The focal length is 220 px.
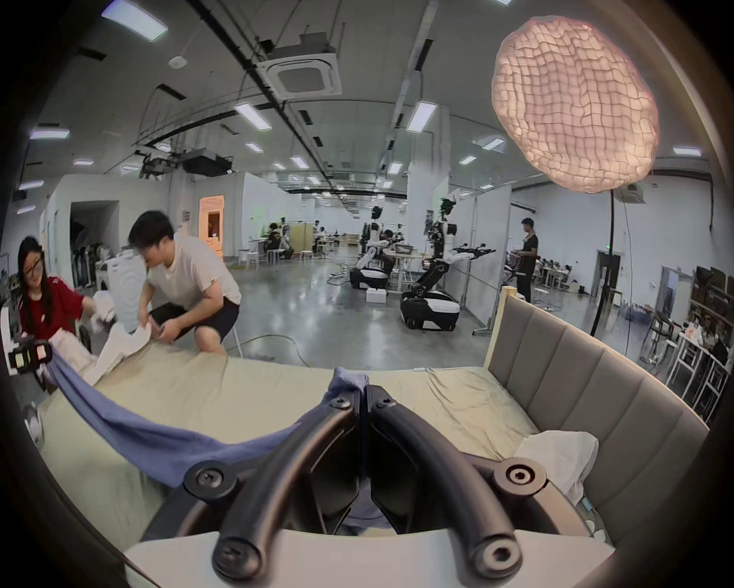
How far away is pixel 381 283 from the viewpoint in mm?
3785

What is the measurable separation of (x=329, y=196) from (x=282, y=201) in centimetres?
166.6

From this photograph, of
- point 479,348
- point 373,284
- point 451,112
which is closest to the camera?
point 479,348

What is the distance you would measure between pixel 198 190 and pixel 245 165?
1803 millimetres

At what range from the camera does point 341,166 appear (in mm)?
6868

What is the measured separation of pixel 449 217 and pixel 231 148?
688.4cm

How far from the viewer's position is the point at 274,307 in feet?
9.392

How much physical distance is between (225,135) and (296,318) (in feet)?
21.329

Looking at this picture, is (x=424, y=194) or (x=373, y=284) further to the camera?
(x=424, y=194)

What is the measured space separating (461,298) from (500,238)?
128.6cm

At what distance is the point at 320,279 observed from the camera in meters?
4.536

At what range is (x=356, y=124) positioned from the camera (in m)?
5.192

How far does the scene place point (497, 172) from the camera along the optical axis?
597.3 centimetres

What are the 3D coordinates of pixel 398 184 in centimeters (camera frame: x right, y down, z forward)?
(101.8, -358.4, 648.6)

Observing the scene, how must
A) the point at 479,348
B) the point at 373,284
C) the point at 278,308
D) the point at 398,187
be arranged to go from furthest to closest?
1. the point at 398,187
2. the point at 373,284
3. the point at 278,308
4. the point at 479,348

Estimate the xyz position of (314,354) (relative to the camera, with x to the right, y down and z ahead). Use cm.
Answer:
(-46.6, 52.5, 183.3)

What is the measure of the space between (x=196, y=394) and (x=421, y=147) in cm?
643.4

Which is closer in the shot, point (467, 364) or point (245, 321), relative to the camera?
point (467, 364)

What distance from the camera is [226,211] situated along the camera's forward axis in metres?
5.588

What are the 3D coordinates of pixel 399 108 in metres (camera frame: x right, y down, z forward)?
(0.723, -4.208, 3.714)

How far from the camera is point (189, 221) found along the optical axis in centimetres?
526.1

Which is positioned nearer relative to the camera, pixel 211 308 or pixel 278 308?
pixel 211 308

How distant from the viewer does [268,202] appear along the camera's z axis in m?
6.463
